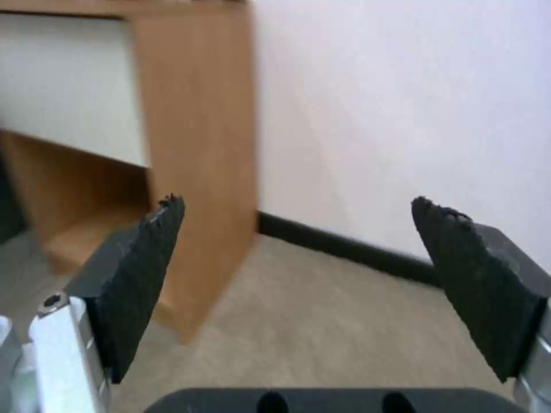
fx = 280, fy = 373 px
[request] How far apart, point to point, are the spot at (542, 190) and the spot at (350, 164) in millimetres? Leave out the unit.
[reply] 333
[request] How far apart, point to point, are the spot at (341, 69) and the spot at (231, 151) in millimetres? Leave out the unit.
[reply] 252
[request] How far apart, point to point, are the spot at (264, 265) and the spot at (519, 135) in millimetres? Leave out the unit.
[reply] 542
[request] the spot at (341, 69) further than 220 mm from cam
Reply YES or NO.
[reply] YES
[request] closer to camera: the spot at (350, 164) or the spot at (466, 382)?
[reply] spot at (466, 382)
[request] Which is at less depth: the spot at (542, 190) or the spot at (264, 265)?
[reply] spot at (542, 190)
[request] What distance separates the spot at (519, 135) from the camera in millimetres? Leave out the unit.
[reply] 472
